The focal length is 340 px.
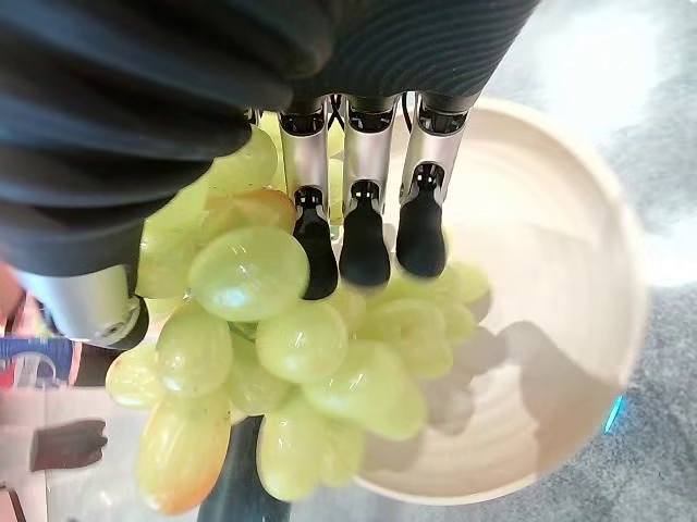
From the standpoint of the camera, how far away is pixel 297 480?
98 millimetres

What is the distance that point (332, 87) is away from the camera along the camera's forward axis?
7.4 centimetres

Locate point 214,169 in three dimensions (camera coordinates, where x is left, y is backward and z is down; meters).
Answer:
(0.035, -0.102, -0.033)

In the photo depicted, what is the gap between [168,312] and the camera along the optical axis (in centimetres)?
8.6

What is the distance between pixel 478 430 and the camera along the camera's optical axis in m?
0.185

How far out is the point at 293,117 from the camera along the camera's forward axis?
0.352 ft

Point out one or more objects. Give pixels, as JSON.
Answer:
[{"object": "grapes", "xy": [284, 360]}]

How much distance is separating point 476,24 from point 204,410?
95 mm

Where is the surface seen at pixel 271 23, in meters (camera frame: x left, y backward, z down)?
(0.008, -0.046, -0.034)

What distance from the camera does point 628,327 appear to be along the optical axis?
0.157 meters

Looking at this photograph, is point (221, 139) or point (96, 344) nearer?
point (221, 139)

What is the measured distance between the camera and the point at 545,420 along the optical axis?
0.557ft

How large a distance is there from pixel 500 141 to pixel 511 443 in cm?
15.7

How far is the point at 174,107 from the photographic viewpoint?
0.160ft

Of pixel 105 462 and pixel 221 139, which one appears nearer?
pixel 221 139

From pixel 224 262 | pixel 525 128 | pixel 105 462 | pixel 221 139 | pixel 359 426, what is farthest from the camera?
pixel 105 462

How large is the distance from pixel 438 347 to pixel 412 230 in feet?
0.203

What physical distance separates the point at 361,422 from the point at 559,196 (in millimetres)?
168
